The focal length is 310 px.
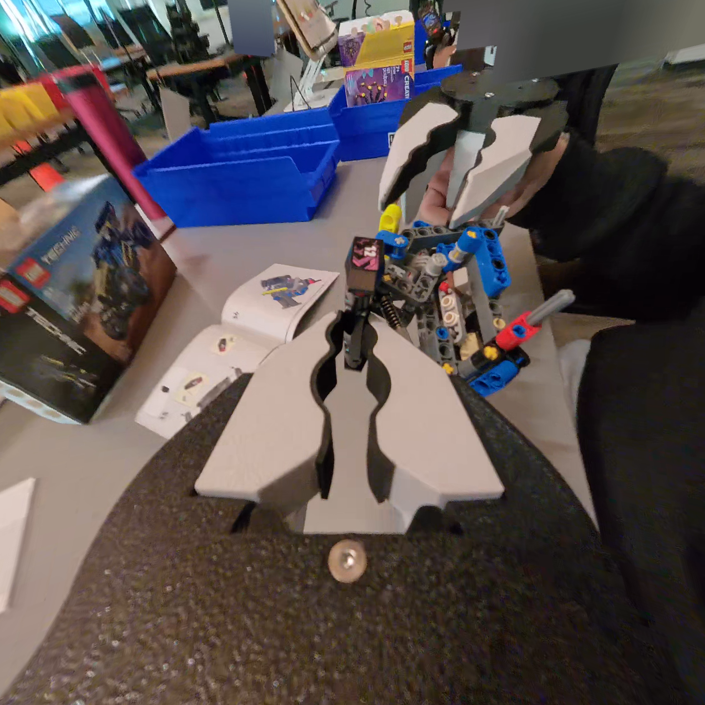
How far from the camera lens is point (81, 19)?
4161 mm

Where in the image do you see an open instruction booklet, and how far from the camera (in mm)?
(241, 338), 342 mm

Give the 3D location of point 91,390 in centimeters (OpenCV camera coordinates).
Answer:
(-26.5, 3.8, 31.2)

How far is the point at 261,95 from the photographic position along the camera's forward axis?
3.378 metres

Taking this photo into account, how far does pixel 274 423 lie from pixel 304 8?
4.373ft

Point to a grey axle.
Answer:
(532,322)

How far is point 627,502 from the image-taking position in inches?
8.17

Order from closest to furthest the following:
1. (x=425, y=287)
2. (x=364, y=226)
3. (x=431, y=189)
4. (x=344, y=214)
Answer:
1. (x=425, y=287)
2. (x=431, y=189)
3. (x=364, y=226)
4. (x=344, y=214)

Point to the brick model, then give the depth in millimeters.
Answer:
[444, 298], 138 millimeters

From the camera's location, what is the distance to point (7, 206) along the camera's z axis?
33.7cm

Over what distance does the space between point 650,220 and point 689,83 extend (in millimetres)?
3785

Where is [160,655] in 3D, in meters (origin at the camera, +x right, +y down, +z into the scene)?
(-0.025, 0.040, 0.041)

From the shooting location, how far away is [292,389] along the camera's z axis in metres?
0.090

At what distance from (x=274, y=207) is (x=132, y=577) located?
526 mm

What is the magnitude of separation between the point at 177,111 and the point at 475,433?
3.851 metres

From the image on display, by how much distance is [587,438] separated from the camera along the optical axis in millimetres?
245

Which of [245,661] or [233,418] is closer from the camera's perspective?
[245,661]

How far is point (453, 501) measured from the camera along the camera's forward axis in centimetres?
6.4

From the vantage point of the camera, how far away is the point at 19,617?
0.218 m

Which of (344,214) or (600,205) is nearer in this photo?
(600,205)
